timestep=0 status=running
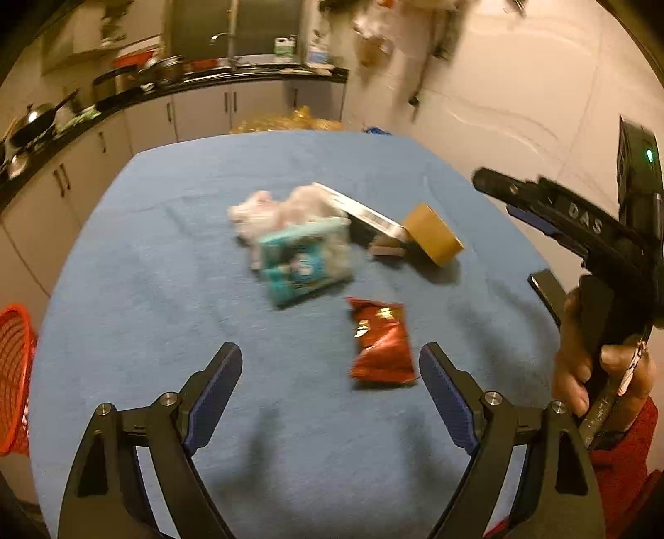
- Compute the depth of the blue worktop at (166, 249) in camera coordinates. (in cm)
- Around 22.6 cm.
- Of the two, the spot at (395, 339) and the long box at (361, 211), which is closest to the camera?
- The nearer one is the spot at (395, 339).
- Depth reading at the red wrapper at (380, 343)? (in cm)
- About 16.1 cm.
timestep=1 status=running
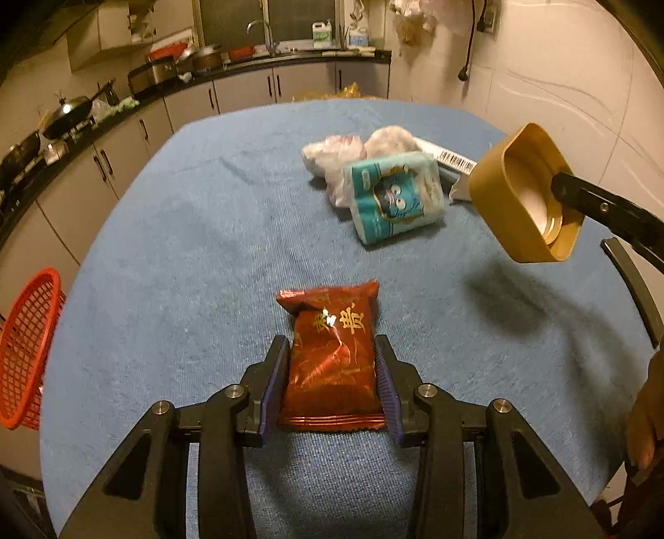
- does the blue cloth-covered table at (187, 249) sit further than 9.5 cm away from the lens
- Yes
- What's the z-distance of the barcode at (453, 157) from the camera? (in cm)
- About 18.6 cm.
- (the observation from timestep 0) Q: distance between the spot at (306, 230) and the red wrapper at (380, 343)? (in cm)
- Around 10.1 cm, point to point.
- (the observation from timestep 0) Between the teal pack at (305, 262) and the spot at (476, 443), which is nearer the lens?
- The spot at (476, 443) is nearer the lens.
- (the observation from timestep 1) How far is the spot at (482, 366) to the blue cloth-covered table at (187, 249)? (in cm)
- That's roughly 21.2 cm.
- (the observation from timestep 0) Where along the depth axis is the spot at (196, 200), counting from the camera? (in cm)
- 28.7 cm from the camera.
